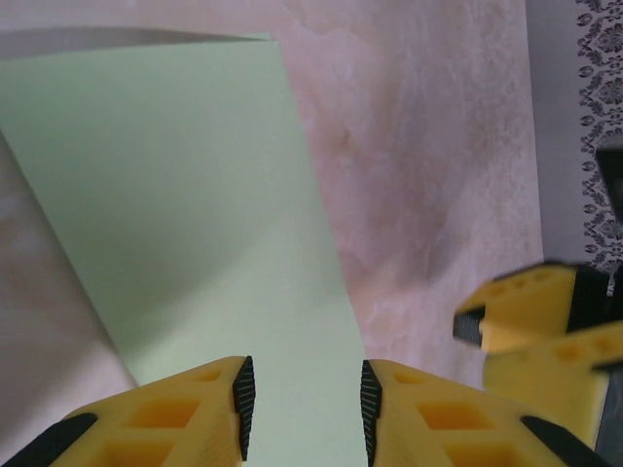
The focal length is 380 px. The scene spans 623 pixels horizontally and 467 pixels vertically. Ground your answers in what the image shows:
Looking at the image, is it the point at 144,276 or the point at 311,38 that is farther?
the point at 311,38

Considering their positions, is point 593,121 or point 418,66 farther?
point 593,121

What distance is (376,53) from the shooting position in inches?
7.75

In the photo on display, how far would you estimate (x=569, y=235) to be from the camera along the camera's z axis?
1.792 feet

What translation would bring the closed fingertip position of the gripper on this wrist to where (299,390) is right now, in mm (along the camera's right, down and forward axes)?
(-3, 29, 64)

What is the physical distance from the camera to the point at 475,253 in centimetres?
31.1

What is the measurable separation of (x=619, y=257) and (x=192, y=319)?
612mm

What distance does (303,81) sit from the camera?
0.514ft

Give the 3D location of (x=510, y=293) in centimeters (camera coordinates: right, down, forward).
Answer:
(10.3, 2.8, 19.0)

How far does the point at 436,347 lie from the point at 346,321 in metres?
0.109

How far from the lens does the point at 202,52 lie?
122 millimetres

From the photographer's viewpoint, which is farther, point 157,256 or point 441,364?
point 441,364

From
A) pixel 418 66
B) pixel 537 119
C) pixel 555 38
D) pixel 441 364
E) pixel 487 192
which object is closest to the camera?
pixel 418 66

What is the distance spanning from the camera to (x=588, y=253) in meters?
0.540

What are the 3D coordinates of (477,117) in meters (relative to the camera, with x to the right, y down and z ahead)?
(0.140, -0.097, 0.310)

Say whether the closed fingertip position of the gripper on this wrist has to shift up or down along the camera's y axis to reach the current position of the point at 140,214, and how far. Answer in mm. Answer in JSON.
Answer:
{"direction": "up", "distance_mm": 41}

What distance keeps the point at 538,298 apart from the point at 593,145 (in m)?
0.427

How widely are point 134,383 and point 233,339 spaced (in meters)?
0.035

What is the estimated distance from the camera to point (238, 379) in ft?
0.260

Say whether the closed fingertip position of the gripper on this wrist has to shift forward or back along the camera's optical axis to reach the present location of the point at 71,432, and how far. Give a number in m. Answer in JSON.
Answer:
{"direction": "back", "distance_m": 0.035}

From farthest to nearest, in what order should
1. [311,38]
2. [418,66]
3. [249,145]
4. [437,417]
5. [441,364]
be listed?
1. [441,364]
2. [418,66]
3. [311,38]
4. [249,145]
5. [437,417]

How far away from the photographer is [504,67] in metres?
0.363

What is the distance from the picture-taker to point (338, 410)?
0.178 metres

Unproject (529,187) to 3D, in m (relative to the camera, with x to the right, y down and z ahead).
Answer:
(0.259, -0.057, 0.439)

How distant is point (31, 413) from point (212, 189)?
76 mm

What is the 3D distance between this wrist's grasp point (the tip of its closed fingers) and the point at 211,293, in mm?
48
